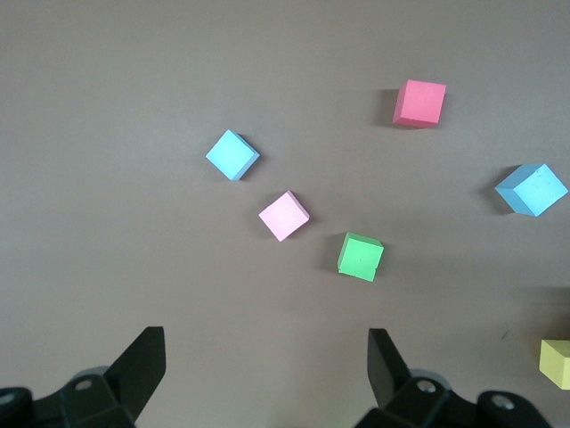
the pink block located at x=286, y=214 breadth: 0.066 metres.
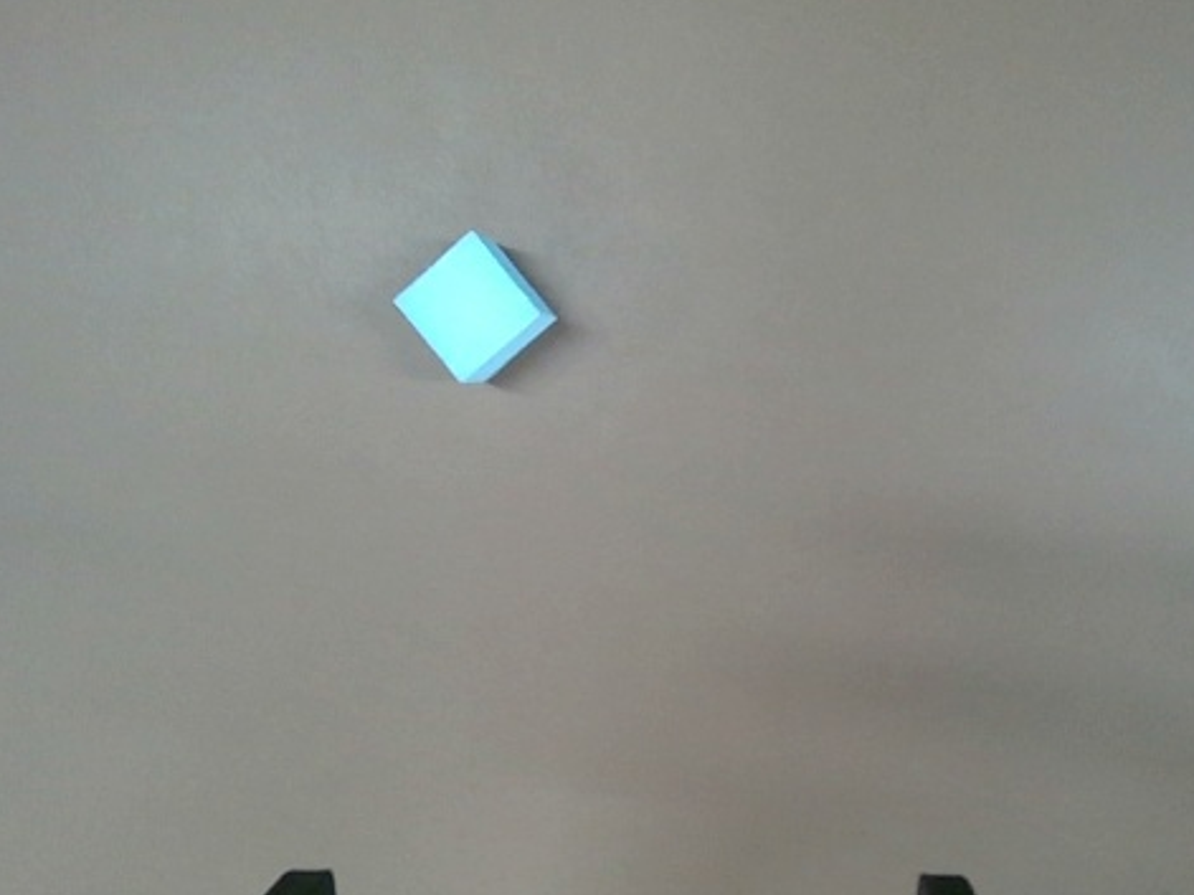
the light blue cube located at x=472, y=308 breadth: 0.064 metres.
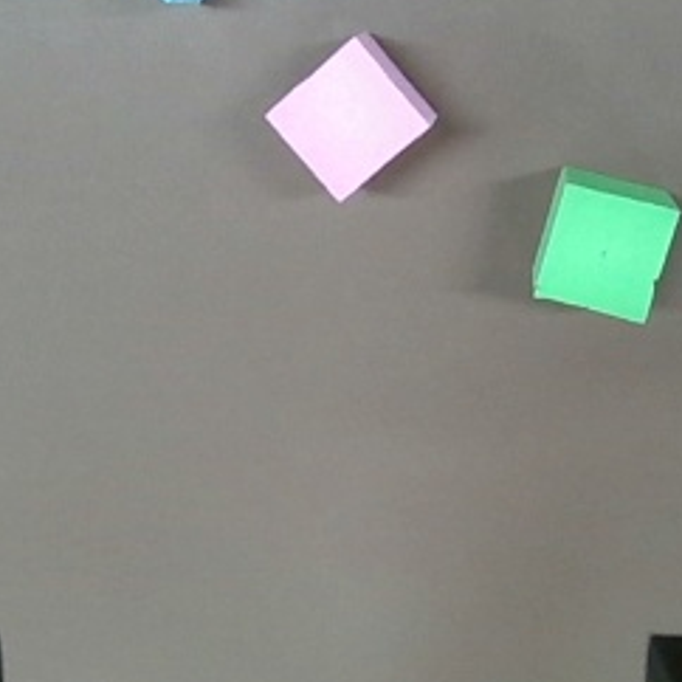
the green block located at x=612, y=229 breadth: 0.061 metres.
